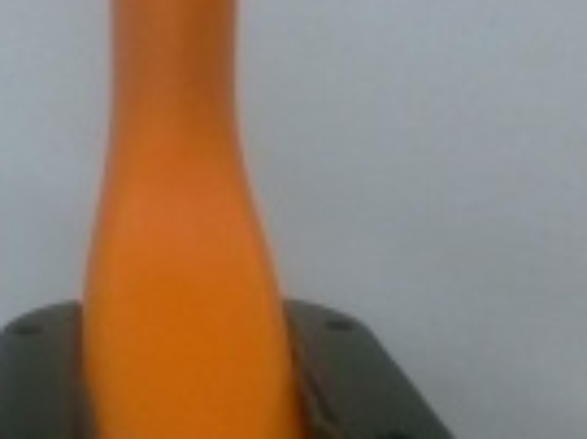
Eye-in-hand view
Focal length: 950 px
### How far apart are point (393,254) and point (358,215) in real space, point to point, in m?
~0.012 meters

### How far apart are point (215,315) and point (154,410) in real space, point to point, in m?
~0.016 meters

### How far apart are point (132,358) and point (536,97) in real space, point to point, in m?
~0.157 meters

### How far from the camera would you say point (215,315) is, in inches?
Point (215,315) sits about 4.0 inches away.

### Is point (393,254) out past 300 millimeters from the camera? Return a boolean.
False

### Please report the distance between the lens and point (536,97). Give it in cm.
23.0 centimeters.

